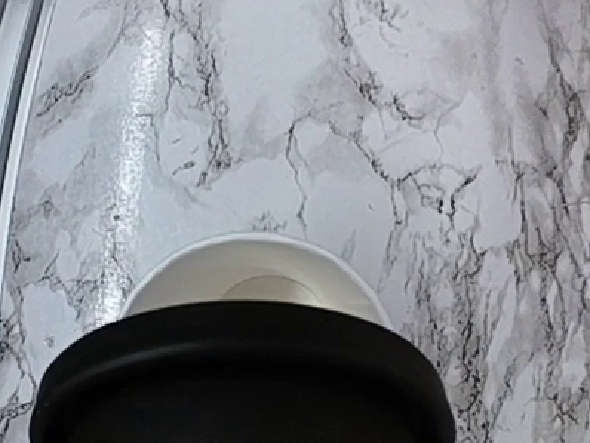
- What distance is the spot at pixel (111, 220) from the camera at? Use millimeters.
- About 257 mm
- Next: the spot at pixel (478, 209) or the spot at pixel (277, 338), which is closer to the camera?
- The spot at pixel (277, 338)
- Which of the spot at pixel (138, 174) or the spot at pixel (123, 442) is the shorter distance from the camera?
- The spot at pixel (123, 442)
